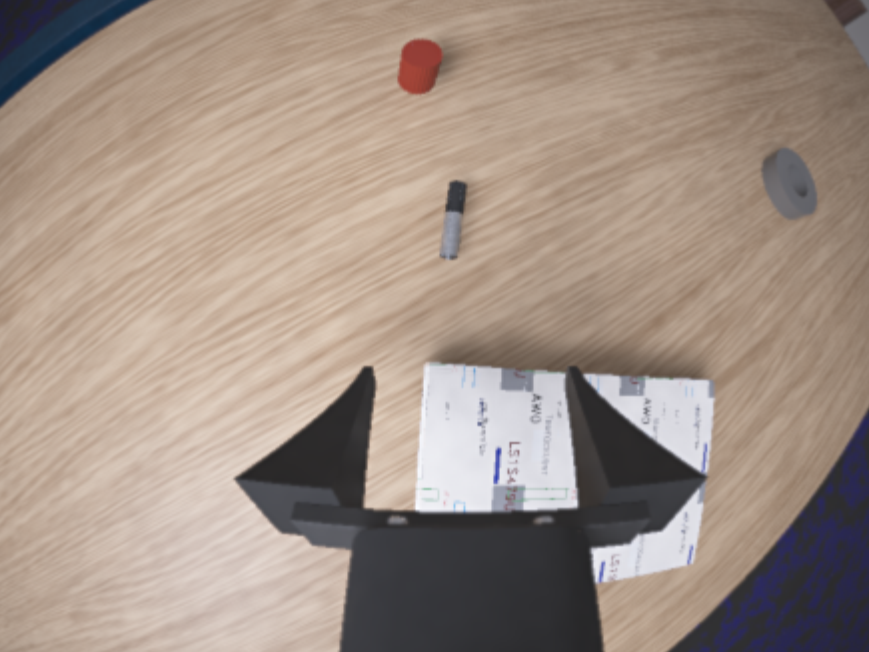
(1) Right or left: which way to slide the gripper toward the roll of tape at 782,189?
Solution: Right
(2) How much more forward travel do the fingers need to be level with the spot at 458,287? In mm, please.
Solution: 95 millimetres
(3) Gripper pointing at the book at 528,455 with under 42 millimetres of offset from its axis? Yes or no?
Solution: No
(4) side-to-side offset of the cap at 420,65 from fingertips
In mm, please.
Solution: 28 millimetres to the left
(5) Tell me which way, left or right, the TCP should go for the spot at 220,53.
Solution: Left
